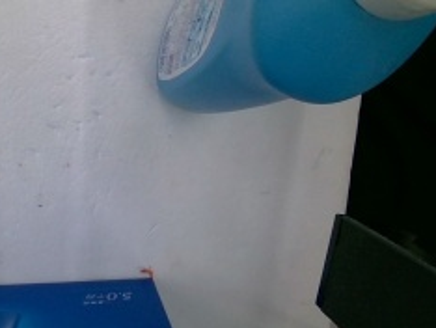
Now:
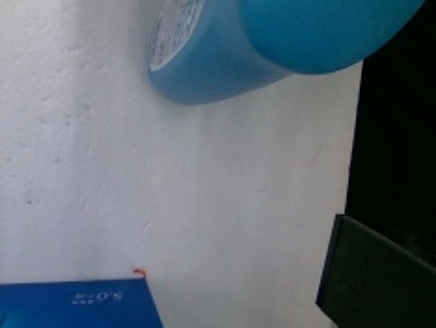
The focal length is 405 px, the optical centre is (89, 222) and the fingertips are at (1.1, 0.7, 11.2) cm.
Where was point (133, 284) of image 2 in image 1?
[140, 284]
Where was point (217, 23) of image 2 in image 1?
[229, 49]
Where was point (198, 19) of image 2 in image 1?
[210, 41]
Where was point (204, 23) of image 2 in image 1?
[216, 46]
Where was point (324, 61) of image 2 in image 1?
[327, 93]
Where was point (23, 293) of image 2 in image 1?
[35, 293]
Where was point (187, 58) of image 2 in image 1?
[197, 77]
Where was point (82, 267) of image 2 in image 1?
[91, 268]
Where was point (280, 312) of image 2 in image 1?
[281, 309]
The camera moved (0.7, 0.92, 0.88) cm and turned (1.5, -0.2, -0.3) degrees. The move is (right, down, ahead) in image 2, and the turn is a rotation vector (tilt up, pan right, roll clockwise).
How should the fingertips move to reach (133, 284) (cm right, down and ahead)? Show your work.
Same point in image 1: (140, 284)
Lens distortion: small
With the camera's turn undone = (140, 284) rotated by (-1.5, 0.2, 0.3) degrees = (141, 295)
Parallax in y = 295 - 284 = 11 px
Pixels from centre = 295 - 222 = 73 px
Depth = (focal length * move down - pixels from centre * move ahead) / parallax = (405 * 0.92 - 73 * 0.88) / 11 = (372.6 - 64.24) / 11 = 308.36 / 11 = 28.0 cm
Right of the camera = (x - centre x) * depth / focal length = (133 - 89) * 28.0 / 405 = 3.0 cm
Down from the camera = (y - centre y) * depth / focal length = (284 - 222) * 28.0 / 405 = 4.3 cm
From the fingertips = (right, down, depth) - fingertips = (3.0, 4.3, 28.0) - (1.1, 0.7, 11.2) = (1.9, 3.6, 16.8) cm
Between the fingers? no
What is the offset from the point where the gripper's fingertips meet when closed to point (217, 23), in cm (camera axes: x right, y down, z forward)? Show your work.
Same point in image 1: (229, 49)
Lens distortion: small
With the camera's turn undone = (229, 49) rotated by (-1.5, 0.2, 0.3) degrees = (230, 62)
Parallax in y = 62 - 23 = 39 px
Pixels from centre = 62 - 222 = -160 px
Depth = (focal length * move down - pixels from centre * move ahead) / parallax = (405 * 0.92 - (-160) * 0.88) / 39 = (372.6 - (-140.8)) / 39 = 513.4 / 39 = 13.2 cm
Right of the camera = (x - centre x) * depth / focal length = (217 - 89) * 13.2 / 405 = 4.2 cm
Down from the camera = (y - centre y) * depth / focal length = (23 - 222) * 13.2 / 405 = -6.5 cm
From the fingertips = (right, down, depth) - fingertips = (4.2, -6.5, 13.2) - (1.1, 0.7, 11.2) = (3.1, -7.2, 2.0) cm
Between the fingers? no
